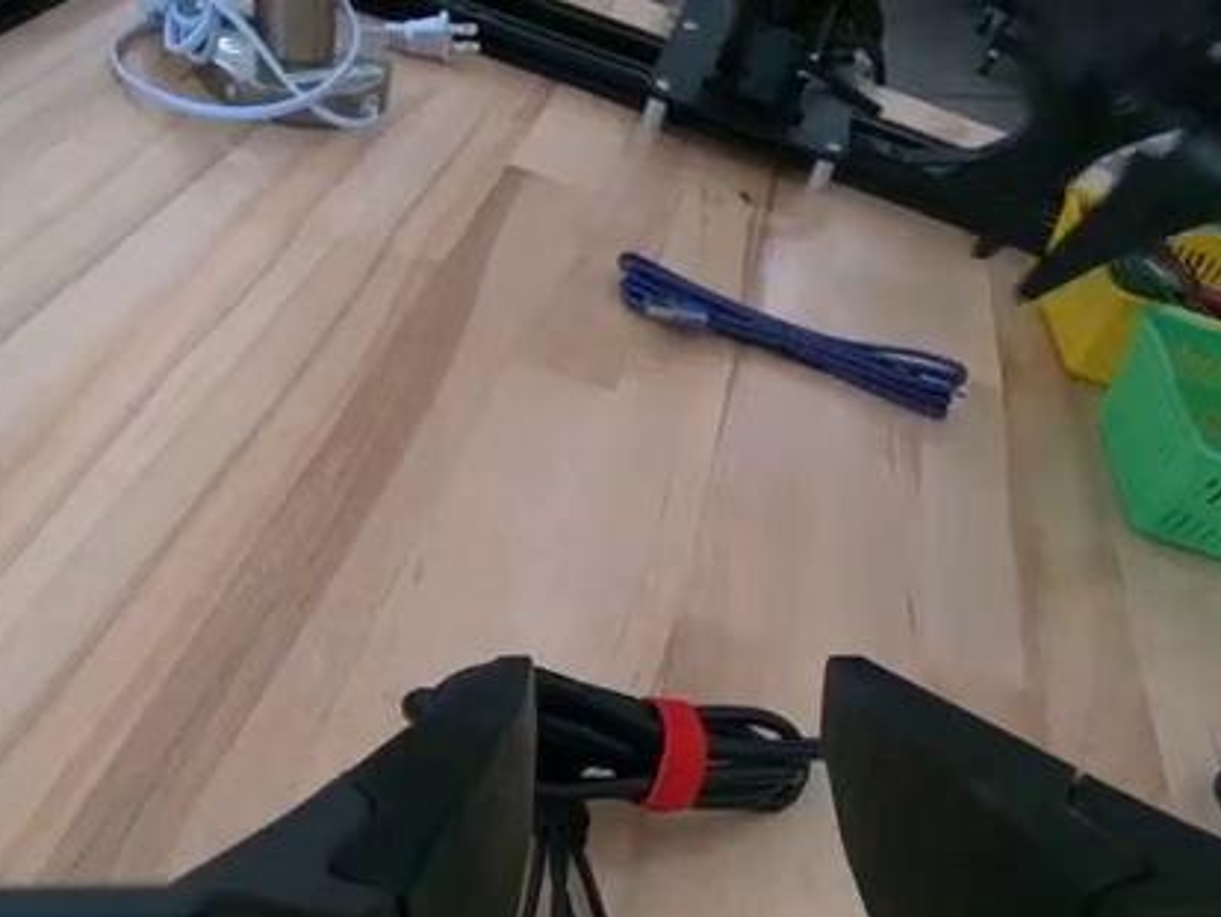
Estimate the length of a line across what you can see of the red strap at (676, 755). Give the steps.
Actual span ≈ 2.9 cm
Edges: (674, 807), (680, 699)
Apparent span = √((680 - 674)² + (807 - 699)²) = 108 px
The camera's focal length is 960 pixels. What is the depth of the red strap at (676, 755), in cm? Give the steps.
Depth = focal length · actual span / apparent span = 960 · 2.9 / 108 = 25.8 cm
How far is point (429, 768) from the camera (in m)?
0.076
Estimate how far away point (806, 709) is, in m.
0.320
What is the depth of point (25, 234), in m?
0.372
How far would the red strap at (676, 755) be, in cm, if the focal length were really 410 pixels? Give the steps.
Depth = focal length · actual span / apparent span = 410 · 2.9 / 108 = 11.0 cm
